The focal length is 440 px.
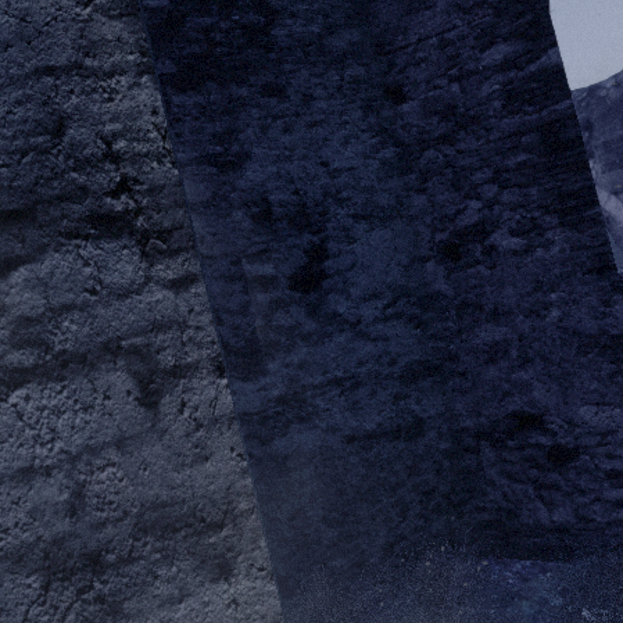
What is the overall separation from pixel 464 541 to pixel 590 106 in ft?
19.2

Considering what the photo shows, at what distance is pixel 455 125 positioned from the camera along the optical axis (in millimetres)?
3699

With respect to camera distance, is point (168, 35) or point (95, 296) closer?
point (95, 296)

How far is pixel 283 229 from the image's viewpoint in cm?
375

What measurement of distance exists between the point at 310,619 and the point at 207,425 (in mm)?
3249

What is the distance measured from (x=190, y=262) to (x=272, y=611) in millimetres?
1009

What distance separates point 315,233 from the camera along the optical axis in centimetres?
381

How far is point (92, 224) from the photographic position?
1.21 m

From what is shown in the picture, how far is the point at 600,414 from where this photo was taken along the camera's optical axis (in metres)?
3.61

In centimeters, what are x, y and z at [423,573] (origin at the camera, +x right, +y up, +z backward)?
(97, -221, -398)

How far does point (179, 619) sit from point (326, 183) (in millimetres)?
3214

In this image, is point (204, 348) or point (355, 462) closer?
point (204, 348)

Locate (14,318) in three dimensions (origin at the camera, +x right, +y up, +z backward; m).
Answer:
(-0.75, -0.01, -1.18)

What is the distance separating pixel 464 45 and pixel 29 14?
3.49m

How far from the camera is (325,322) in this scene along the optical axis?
3861mm

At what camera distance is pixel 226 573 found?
52.0 inches

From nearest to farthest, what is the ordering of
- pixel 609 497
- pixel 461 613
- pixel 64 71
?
pixel 64 71 < pixel 461 613 < pixel 609 497

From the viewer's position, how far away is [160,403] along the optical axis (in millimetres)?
1263

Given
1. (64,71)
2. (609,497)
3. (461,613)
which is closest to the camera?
(64,71)

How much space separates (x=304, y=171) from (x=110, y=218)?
2774 mm

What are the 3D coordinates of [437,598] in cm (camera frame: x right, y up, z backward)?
(101, -224, -369)

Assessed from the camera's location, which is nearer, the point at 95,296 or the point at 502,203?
the point at 95,296

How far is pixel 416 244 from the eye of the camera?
400 centimetres
